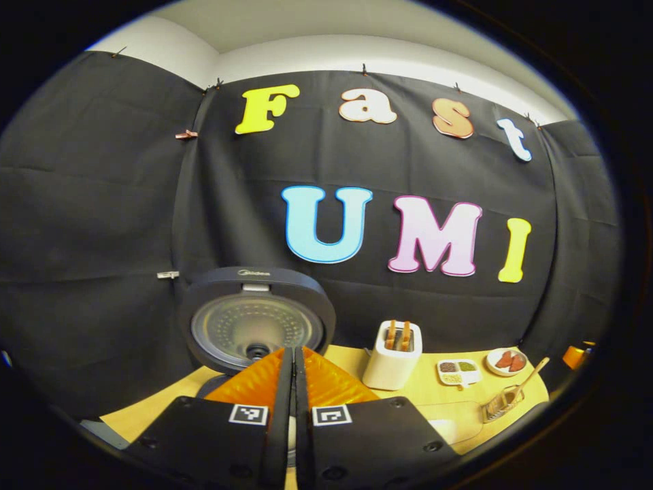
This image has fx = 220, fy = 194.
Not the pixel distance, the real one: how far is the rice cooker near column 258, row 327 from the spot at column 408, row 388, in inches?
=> approx. 20.4 in
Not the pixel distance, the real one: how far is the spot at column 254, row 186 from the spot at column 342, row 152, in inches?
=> approx. 15.4 in
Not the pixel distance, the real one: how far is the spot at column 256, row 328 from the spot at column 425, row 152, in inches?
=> approx. 32.3 in
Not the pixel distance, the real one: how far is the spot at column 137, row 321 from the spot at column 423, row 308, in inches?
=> approx. 44.5 in
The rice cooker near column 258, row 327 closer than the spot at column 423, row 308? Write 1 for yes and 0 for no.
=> 1
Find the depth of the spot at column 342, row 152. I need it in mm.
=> approx. 769 mm
